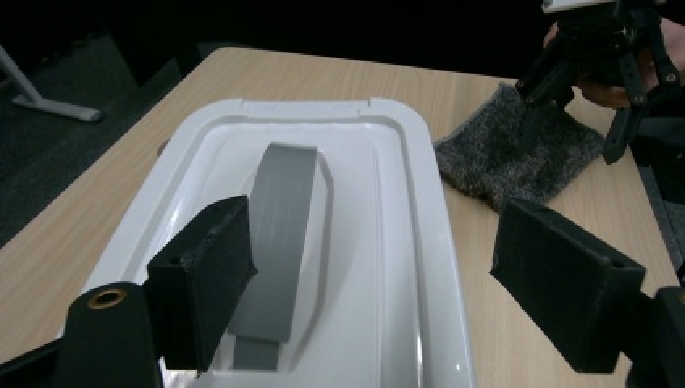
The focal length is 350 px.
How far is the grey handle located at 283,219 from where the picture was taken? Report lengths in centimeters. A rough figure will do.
14 centimeters

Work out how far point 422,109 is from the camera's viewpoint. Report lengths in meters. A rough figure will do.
0.46 meters

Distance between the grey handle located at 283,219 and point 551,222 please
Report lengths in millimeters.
94 millimeters

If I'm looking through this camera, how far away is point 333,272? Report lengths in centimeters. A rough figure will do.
16 centimeters

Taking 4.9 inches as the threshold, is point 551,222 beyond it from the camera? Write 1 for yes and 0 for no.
0

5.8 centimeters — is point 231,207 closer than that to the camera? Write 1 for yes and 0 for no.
0

